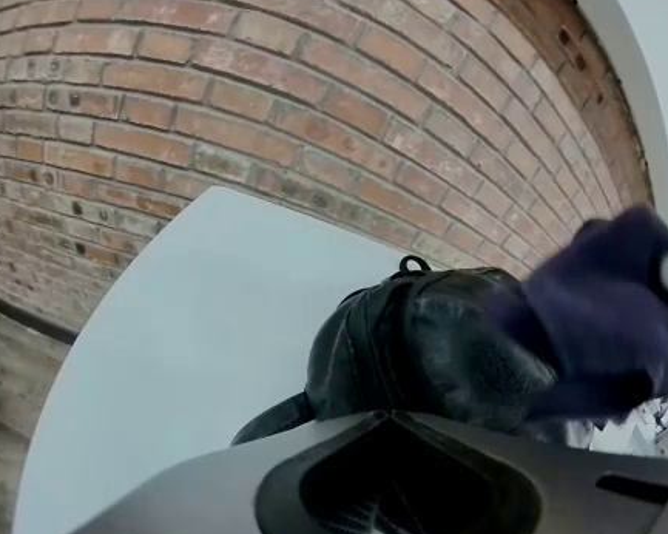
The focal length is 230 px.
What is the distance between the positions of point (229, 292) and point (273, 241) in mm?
132

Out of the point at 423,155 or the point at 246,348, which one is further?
the point at 423,155

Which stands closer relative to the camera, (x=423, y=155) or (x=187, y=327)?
(x=187, y=327)

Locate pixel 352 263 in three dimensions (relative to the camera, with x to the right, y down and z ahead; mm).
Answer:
(32, -7, 411)

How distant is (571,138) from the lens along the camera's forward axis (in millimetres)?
359

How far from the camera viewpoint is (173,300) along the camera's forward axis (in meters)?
0.214

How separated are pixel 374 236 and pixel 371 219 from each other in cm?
4.1

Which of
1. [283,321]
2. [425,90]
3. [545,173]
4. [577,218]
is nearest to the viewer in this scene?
[283,321]

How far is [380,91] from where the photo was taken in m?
0.358

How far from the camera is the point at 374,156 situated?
0.423 meters

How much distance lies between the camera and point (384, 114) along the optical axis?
380 millimetres

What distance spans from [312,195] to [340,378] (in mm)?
392

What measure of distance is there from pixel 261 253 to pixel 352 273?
0.145m

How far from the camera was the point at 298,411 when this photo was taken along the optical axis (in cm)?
13.5

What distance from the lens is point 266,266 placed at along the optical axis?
313mm

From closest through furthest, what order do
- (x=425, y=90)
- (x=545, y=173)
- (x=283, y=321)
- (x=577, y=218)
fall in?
(x=283, y=321), (x=425, y=90), (x=545, y=173), (x=577, y=218)

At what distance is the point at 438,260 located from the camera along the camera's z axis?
559 millimetres

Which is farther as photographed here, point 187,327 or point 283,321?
point 283,321

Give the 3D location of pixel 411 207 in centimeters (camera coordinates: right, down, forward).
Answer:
(16.1, -13.1, 48.0)

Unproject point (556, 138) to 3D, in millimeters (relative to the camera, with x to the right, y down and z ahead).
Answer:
(491, -331, 367)

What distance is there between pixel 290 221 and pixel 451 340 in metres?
0.354

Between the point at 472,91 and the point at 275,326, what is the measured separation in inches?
20.21

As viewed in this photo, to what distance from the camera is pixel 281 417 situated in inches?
5.31
